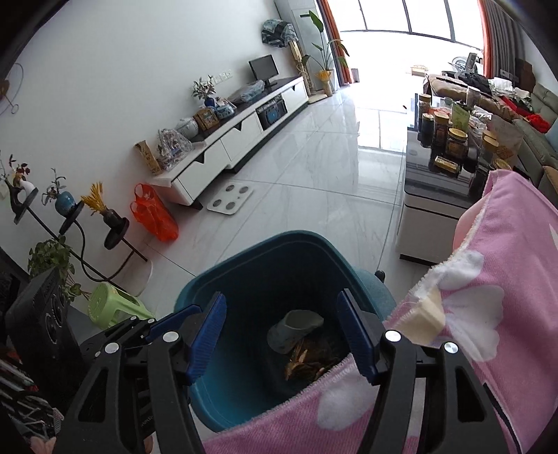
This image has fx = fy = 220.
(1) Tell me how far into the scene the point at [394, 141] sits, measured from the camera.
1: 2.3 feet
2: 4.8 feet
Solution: 2
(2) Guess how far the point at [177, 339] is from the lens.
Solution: 0.2 feet
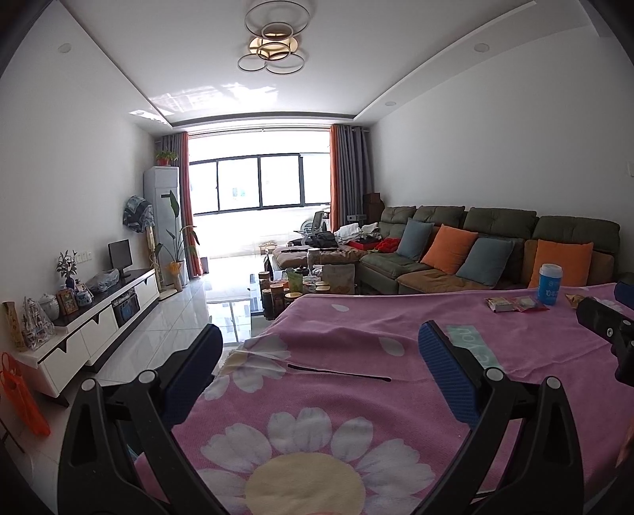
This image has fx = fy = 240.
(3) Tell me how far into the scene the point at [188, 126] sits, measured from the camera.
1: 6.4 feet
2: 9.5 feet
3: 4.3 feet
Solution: 2
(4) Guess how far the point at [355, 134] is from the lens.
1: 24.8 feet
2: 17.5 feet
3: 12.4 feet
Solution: 3
